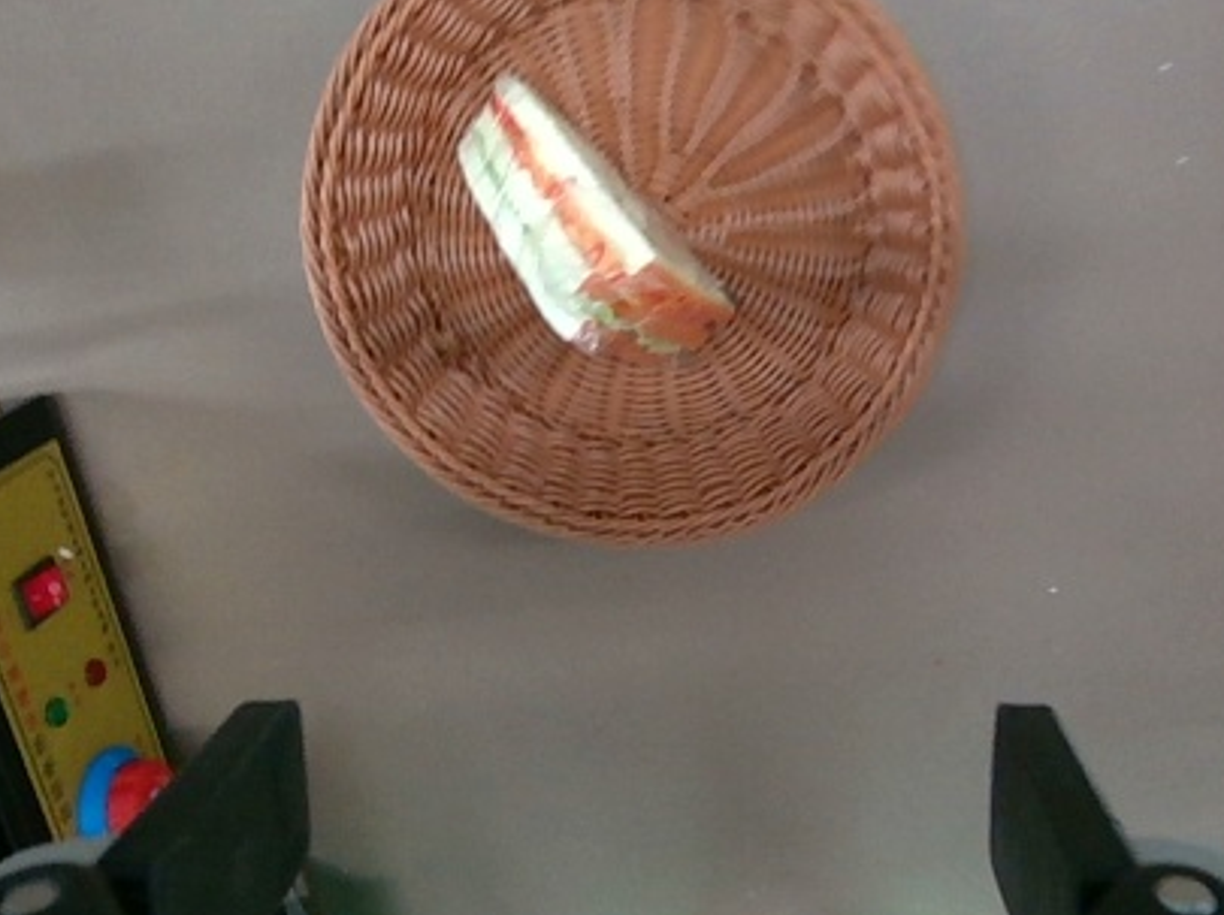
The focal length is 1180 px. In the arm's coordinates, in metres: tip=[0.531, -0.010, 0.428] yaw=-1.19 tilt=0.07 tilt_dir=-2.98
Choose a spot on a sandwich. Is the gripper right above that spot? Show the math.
Sandwich: at (587, 231)
Where the gripper would land: (728, 255)
Offset right in the picture ≈ -0.052 m
Offset up in the picture ≈ 0.025 m
Picture right, in the arm's axes = (cos(yaw), sin(yaw)) = (cos(-1.19), sin(-1.19)) = (0.372, -0.928)
Picture up, in the arm's axes = (-sin(yaw), cos(yaw)) = (0.928, 0.372)
Move = offset right × picture right + offset up × picture up = -0.052 × (0.372, -0.928) + 0.025 × (0.928, 0.372) = (0.004, 0.058) m
New position = tip + move = (0.531, -0.010) + (0.004, 0.058) = (0.535, 0.048) m
Length of the move = √(0.004² + 0.058²) = 0.058 m
Lined up (within 0.02 m)? 0.058 ≥ 0.02, so no
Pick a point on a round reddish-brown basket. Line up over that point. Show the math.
Round reddish-brown basket: at (871, 321)
Where the gripper would land: (728, 255)
Offset right in the picture ≈ 0.069 m
Offset up in the picture ≈ -0.031 m
Picture right, in the arm's axes = (cos(yaw), sin(yaw)) = (cos(-1.19), sin(-1.19)) = (0.372, -0.928)
Picture up, in the arm's axes = (-sin(yaw), cos(yaw)) = (0.928, 0.372)
Move = offset right × picture right + offset up × picture up = 0.069 × (0.372, -0.928) + (-0.031) × (0.928, 0.372) = (-0.003, -0.076) m
New position = tip + move = (0.531, -0.010) + (-0.003, -0.076) = (0.528, -0.086) m
Length of the move = √((-0.003)² + (-0.076)²) = 0.076 m
Lined up before the move (within 0.02 m)? 0.076 ≥ 0.02, so no
